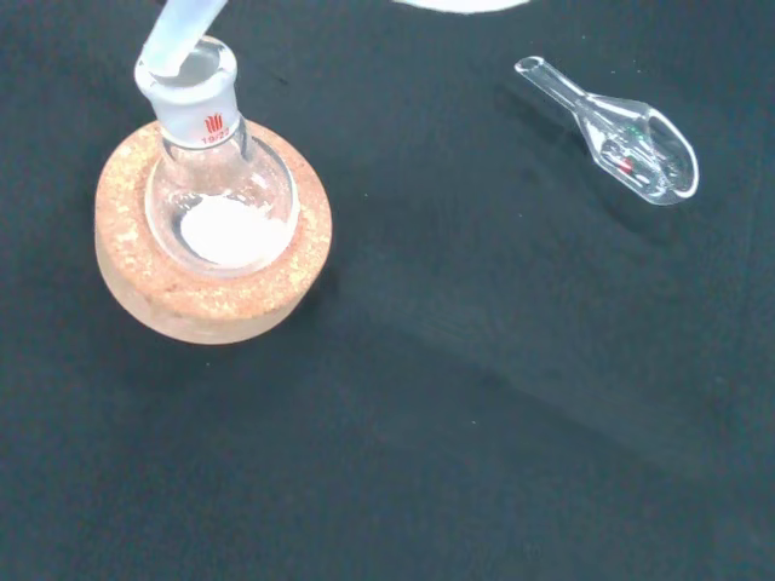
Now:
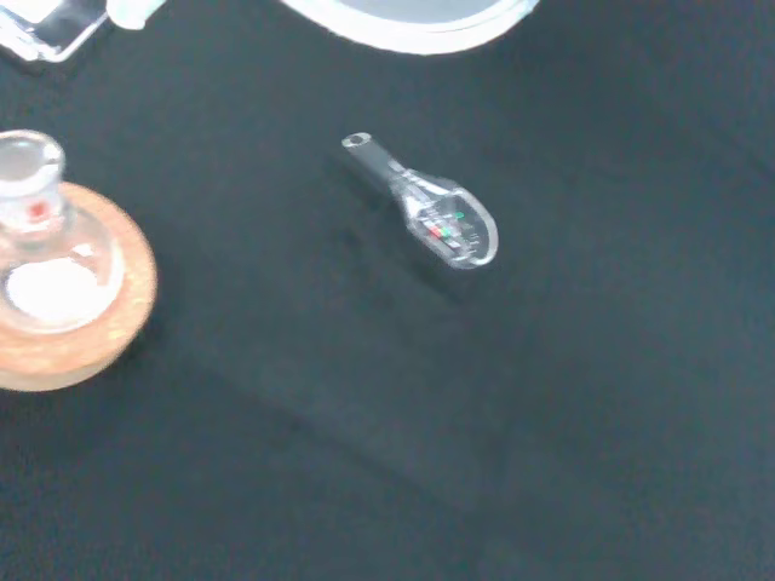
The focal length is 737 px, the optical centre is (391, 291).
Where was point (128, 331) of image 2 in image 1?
[312, 272]
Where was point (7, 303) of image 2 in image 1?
[182, 245]
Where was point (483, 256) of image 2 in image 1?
[685, 188]
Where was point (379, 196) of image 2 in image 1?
[557, 128]
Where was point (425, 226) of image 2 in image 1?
[614, 159]
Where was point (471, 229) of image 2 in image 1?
[668, 159]
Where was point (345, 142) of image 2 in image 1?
[517, 67]
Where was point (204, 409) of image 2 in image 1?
[389, 364]
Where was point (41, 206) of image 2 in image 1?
[217, 119]
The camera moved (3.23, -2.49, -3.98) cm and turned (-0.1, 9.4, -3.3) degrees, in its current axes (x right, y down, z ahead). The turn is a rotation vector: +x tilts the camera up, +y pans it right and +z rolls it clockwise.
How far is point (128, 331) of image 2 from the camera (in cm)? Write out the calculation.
Same point in image 1: (312, 272)
Lens distortion: small
With the camera's turn undone = (312, 272) rotated by (0.1, -9.4, 3.3) degrees = (188, 262)
Disparity in y = 262 − 331 = -69 px
Pixels from centre = 262 − 291 = -29 px
Depth = (focal length × move down − pixels from centre × move ahead) ÷ disparity = (737 × (-2.49) − (-29) × (-3.98)) ÷ (-69) = (-1835.13 − 115.42) ÷ (-69) = -1950.55 ÷ (-69) = 28.3 cm
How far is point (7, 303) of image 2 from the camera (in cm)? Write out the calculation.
Same point in image 1: (182, 245)
Lens distortion: small
With the camera's turn undone = (182, 245) rotated by (0.1, -9.4, 3.3) degrees = (47, 224)
Disparity in y = 224 − 303 = -79 px
Pixels from centre = 224 − 291 = -67 px
Depth = (focal length × move down − pixels from centre × move ahead) ÷ disparity = (737 × (-2.49) − (-67) × (-3.98)) ÷ (-79) = (-1835.13 − 266.66) ÷ (-79) = -2101.79 ÷ (-79) = 26.6 cm
